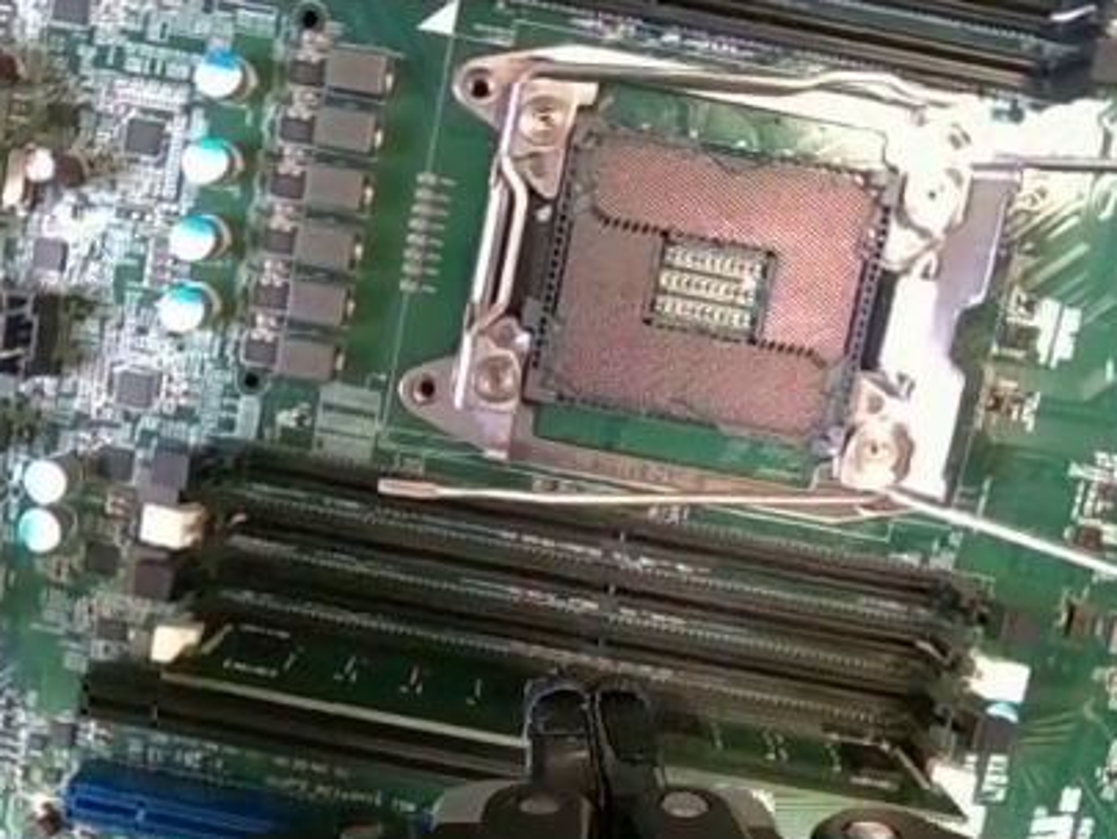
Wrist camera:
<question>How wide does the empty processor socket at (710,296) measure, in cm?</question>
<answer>5.8 centimeters, roughly.</answer>
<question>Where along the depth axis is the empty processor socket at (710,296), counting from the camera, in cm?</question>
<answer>Estimated at 19.8 centimeters.</answer>
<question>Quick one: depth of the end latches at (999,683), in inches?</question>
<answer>About 7.4 inches.</answer>
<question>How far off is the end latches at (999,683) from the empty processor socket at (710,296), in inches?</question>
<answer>Roughly 3.3 inches.</answer>
